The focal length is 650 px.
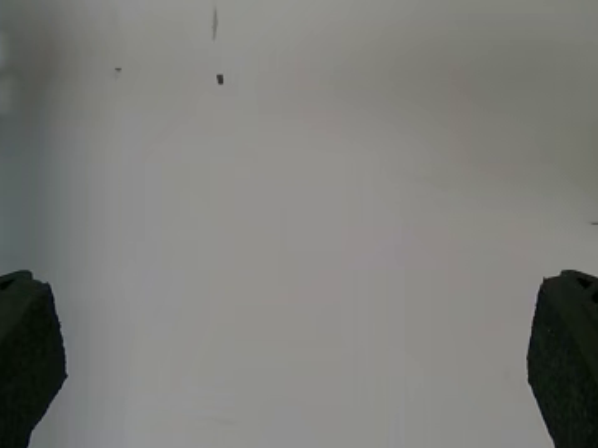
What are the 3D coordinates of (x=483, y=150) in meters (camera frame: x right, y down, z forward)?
(0.115, -0.046, 0.399)

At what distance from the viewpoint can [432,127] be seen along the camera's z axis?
398 mm

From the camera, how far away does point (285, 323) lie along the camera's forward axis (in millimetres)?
363

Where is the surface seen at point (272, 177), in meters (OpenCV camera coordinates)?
(-0.015, -0.027, 0.380)

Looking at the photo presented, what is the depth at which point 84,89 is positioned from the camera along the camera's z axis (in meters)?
0.379

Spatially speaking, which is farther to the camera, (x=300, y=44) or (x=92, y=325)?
(x=300, y=44)

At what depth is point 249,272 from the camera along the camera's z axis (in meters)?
0.367

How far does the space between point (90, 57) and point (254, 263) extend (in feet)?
0.500

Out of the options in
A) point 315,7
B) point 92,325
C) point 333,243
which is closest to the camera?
point 92,325

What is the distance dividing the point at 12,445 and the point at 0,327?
0.018 m

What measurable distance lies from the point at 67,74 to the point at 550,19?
12.10 inches

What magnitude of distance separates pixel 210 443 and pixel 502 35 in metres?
0.307

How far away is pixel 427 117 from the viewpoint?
0.399 meters

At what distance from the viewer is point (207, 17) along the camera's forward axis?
396 mm

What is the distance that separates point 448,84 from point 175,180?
0.179 metres

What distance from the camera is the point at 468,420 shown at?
0.363 meters

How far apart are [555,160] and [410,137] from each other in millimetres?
96

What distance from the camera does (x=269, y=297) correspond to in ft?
1.197

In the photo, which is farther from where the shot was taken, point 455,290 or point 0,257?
point 455,290

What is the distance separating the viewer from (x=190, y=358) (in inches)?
13.90

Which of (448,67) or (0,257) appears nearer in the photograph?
(0,257)

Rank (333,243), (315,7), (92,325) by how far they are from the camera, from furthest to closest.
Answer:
(315,7) > (333,243) > (92,325)

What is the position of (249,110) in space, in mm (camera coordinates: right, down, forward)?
(-29, -67, 387)
